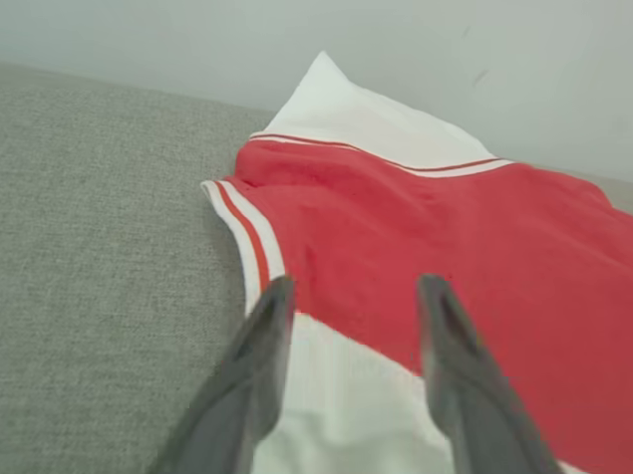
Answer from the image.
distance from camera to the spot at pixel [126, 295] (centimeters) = 15.6
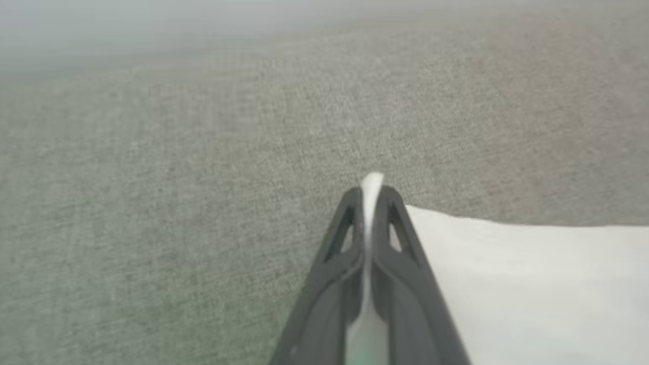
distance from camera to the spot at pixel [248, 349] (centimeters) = 10.0
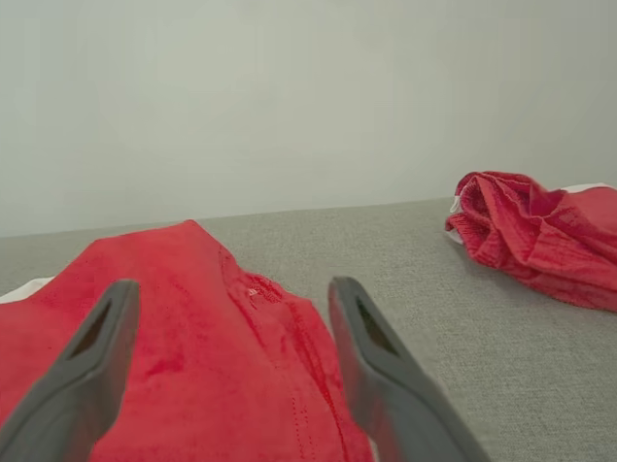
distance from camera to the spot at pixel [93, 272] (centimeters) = 27.9
